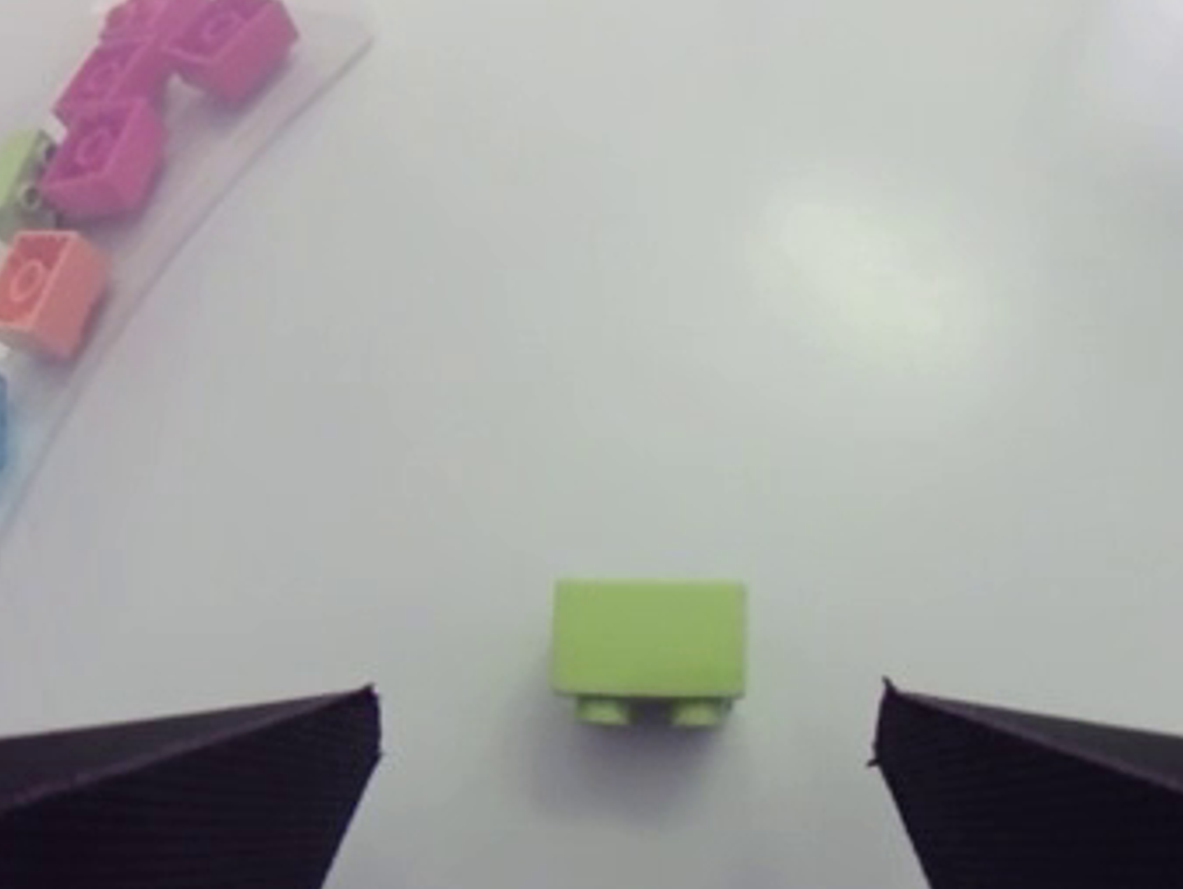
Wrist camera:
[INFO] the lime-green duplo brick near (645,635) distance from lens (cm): 12.7
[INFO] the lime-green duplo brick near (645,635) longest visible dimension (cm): 3.1
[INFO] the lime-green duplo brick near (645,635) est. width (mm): 19
